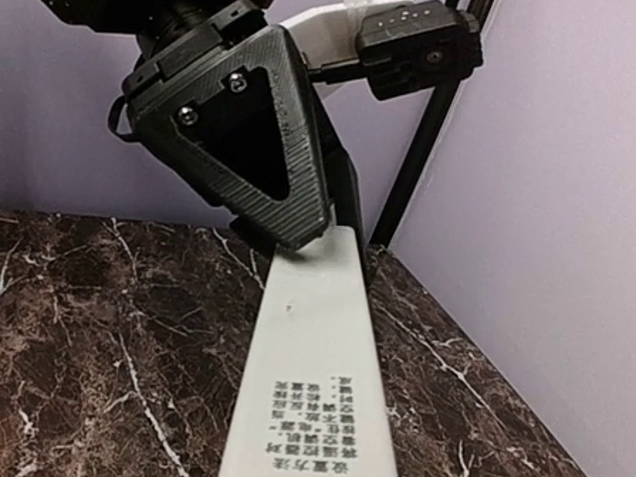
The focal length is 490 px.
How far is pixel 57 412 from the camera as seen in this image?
36.1cm

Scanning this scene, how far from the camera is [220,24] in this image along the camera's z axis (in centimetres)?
17.4

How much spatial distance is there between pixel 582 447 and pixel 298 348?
64.5cm

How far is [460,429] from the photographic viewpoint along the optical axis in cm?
53.2

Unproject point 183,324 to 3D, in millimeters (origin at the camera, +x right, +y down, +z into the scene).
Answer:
(-153, 97, 533)

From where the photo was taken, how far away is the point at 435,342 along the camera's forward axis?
2.269ft

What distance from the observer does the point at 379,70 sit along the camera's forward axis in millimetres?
202

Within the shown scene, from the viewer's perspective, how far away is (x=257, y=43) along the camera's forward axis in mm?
161

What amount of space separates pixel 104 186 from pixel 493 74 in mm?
674

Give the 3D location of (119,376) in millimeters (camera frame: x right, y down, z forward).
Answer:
(-190, 131, 428)

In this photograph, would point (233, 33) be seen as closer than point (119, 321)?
Yes

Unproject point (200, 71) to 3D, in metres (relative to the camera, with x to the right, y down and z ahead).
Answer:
(-0.042, -0.061, 0.167)

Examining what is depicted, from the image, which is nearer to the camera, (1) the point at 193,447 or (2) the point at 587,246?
(1) the point at 193,447

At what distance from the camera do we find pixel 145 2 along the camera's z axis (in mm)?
223

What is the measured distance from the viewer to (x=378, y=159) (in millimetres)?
908

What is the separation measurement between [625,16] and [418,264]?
0.57 metres

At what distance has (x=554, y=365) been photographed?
0.63 m

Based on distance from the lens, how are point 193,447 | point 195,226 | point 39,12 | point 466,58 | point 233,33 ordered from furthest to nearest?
point 195,226
point 39,12
point 193,447
point 466,58
point 233,33

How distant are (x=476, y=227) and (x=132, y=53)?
1.979 ft

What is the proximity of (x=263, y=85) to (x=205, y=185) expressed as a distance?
0.04 meters

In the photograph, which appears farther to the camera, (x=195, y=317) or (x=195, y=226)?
(x=195, y=226)

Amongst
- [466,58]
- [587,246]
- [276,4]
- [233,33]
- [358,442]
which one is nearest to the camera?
[358,442]

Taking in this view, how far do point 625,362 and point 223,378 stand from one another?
504 millimetres
